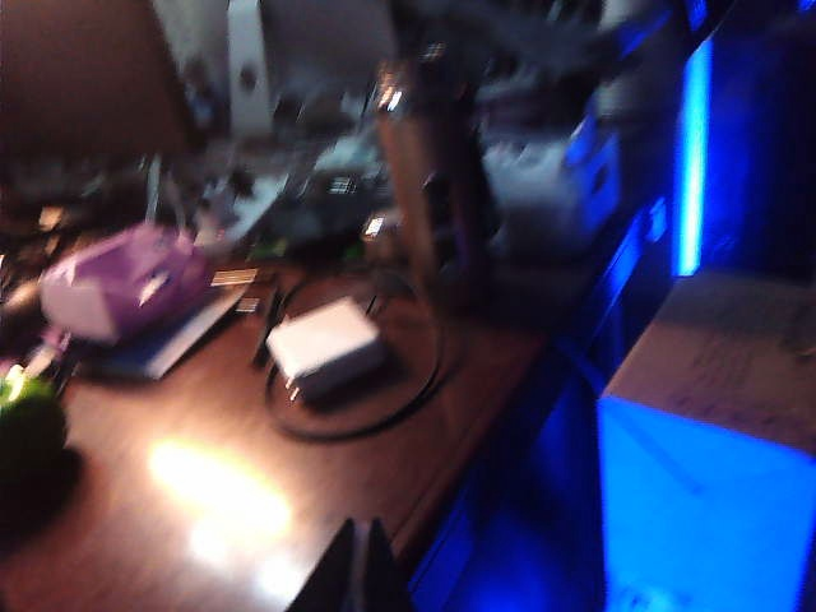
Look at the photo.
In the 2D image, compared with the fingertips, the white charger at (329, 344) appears higher.
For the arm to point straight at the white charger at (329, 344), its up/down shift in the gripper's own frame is 19.1 cm down.
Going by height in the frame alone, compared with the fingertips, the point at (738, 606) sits lower.
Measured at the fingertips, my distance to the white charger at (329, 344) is 37.7 cm.
